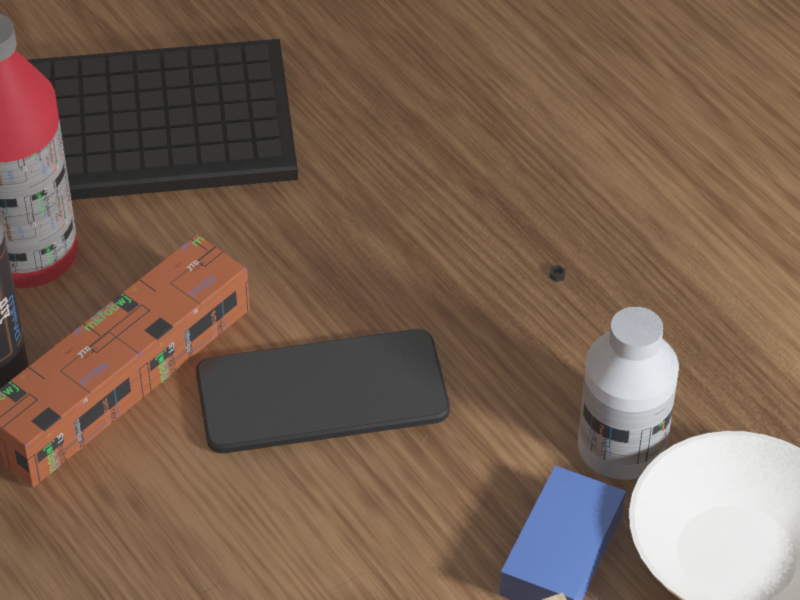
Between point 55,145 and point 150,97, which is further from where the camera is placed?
point 150,97

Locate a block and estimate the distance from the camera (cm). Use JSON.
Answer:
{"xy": [563, 538], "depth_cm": 132.7}

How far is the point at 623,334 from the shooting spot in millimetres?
1315

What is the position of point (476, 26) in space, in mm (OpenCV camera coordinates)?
(55, -197, 1650)

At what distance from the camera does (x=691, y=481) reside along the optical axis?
53.71 inches

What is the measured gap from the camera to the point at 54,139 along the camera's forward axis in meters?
1.413

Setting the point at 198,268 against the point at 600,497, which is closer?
the point at 600,497

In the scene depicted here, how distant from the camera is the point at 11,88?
4.505 feet

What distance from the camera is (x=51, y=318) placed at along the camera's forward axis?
146.7 cm

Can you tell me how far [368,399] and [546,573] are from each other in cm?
17.4

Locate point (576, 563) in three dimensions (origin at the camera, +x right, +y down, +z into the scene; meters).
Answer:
(0.101, 0.151, 1.316)

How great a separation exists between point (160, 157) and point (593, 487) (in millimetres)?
391

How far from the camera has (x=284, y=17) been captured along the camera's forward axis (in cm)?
165.5

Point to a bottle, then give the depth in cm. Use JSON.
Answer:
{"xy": [627, 396], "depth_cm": 132.7}

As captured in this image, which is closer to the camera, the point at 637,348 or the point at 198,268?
the point at 637,348

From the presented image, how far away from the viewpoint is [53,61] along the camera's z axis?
1604mm

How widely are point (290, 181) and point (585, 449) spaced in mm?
300

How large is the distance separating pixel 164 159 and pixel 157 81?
7.6cm

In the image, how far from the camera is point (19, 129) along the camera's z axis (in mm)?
1383
